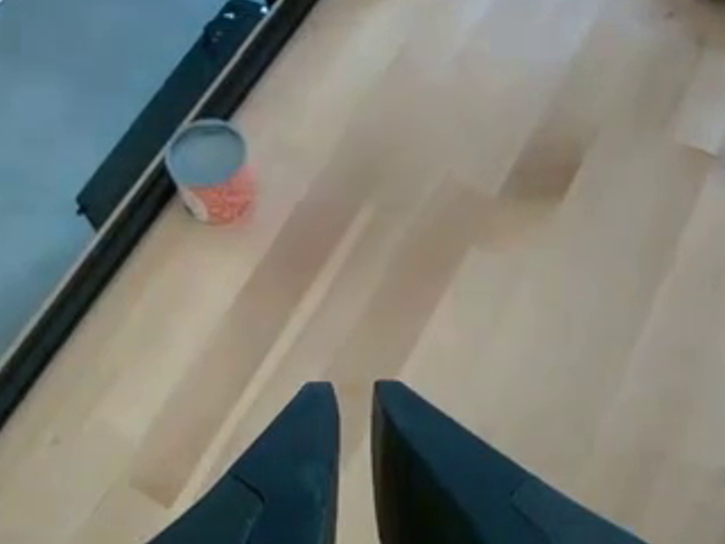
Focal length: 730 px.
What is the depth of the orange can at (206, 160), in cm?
59.0
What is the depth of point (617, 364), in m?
0.54
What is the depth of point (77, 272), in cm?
59.6
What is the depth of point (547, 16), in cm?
68.5
